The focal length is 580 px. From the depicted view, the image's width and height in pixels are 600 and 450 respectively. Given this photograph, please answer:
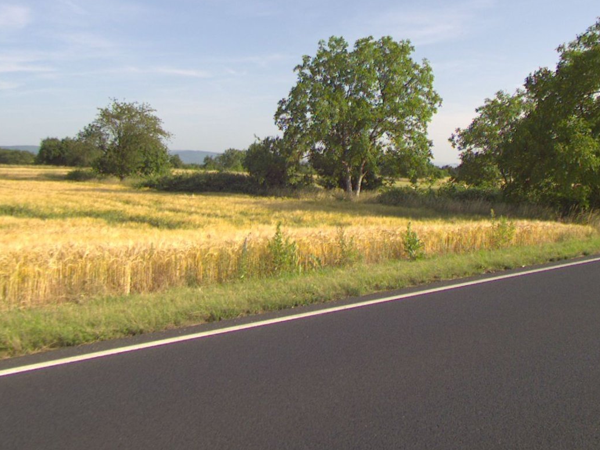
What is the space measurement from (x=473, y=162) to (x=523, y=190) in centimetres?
1027

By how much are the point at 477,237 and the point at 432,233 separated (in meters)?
2.00

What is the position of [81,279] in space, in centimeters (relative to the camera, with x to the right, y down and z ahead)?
(-342, 81, 900)

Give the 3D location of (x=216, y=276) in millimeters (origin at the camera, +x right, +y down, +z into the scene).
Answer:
(-1502, 884, 10404)

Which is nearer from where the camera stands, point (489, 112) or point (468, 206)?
point (468, 206)

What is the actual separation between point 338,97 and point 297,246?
2409cm

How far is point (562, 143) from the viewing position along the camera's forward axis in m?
23.9

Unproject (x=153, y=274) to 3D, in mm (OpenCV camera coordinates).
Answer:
(-2525, 811, 9900)

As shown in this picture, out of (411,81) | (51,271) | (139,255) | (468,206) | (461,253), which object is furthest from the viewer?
(411,81)

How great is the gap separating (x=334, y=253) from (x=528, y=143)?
18634 mm

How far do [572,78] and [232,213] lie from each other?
15.6 metres

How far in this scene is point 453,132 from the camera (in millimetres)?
44269

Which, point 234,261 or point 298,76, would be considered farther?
point 298,76

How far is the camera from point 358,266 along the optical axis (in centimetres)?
1055

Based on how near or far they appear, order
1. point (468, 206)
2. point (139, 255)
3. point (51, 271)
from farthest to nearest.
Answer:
1. point (468, 206)
2. point (139, 255)
3. point (51, 271)

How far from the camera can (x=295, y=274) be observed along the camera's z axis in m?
10.6

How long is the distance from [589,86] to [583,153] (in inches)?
157

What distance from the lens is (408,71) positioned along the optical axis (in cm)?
3530

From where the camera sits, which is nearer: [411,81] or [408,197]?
[408,197]

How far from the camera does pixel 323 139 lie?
120ft

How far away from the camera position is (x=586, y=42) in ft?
89.0

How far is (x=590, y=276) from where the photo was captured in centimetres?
967

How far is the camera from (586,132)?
76.0 feet
